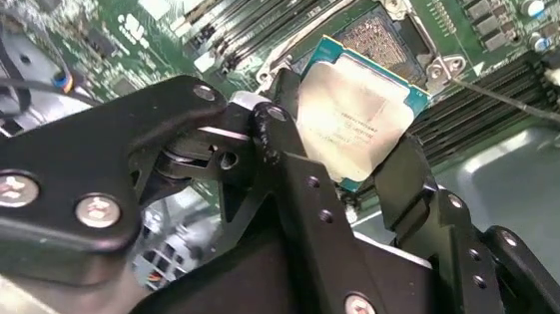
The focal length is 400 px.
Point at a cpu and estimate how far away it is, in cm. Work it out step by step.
Position in the image: (349, 127)
Edges: (299, 89), (395, 145)
Size in pixels = sqrt((395 - 299)**2 + (145 - 89)**2) = 111 px
Physical size ~ 4.2 cm
Depth = focal length * physical size / size in pixels = 400 * 4.2 / 111 = 15.1 cm
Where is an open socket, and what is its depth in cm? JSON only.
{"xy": [376, 34], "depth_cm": 21.3}
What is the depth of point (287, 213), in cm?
7.8
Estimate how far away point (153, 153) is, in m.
0.087
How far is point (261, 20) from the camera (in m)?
0.212
